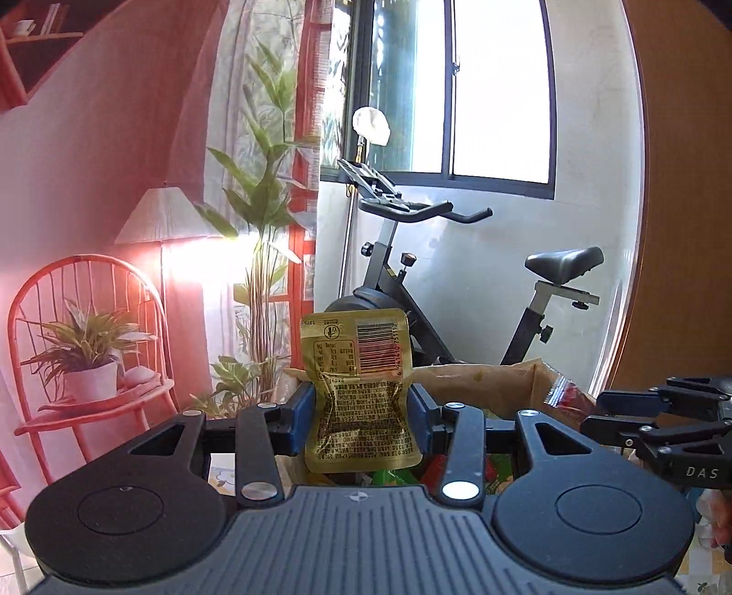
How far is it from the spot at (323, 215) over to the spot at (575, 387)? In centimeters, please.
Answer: 133.2 cm
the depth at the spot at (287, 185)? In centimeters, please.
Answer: 91.5 cm
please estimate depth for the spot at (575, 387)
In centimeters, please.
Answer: 30.8 cm
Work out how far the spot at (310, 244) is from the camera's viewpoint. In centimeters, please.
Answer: 104.4 cm
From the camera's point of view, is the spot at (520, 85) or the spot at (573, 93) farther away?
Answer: the spot at (520, 85)
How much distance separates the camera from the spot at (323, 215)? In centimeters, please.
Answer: 147.8 cm
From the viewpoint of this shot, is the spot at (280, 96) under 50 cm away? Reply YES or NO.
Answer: NO
